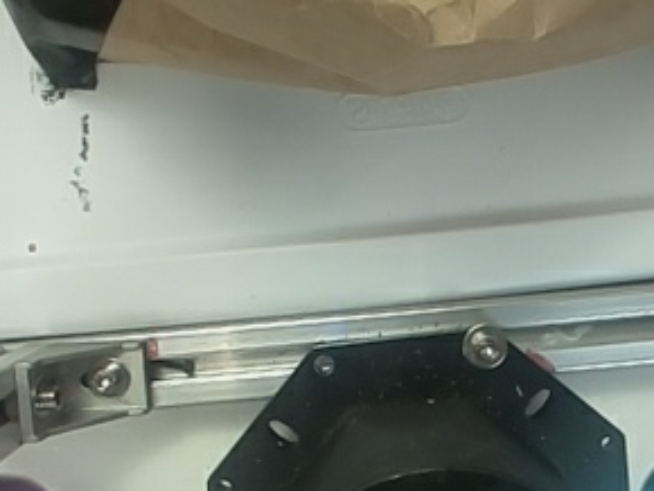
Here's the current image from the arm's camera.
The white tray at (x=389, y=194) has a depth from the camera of 29.4 cm.
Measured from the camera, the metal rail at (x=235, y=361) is 31.1 cm away.
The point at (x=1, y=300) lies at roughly 31.0 cm from the camera.
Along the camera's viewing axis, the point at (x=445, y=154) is 29.2 cm out.
